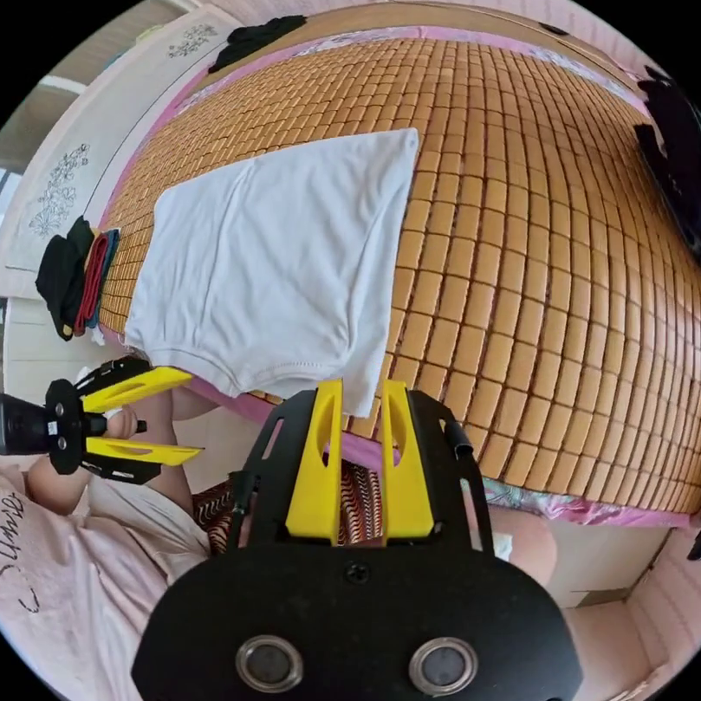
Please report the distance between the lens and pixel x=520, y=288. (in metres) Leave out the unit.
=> 0.163
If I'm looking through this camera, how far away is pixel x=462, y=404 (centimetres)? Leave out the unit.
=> 16.9
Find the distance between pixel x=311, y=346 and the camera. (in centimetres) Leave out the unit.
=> 20.6
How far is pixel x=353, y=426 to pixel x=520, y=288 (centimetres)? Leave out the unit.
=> 18.0
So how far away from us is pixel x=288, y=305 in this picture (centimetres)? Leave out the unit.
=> 22.1
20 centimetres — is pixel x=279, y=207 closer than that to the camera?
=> nope
